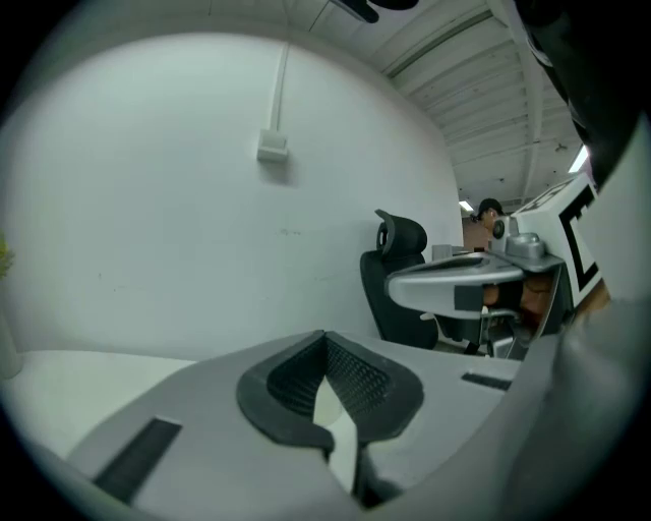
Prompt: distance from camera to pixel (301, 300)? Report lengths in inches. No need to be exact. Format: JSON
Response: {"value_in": 18}

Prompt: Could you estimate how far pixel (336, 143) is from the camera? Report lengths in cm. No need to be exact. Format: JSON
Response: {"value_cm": 51}

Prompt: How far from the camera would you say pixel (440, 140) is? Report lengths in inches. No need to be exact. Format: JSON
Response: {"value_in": 44}

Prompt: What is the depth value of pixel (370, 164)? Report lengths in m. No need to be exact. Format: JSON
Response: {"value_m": 0.60}

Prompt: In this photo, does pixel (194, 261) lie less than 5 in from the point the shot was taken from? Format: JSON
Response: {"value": false}

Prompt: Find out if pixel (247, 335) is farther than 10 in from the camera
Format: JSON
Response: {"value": true}

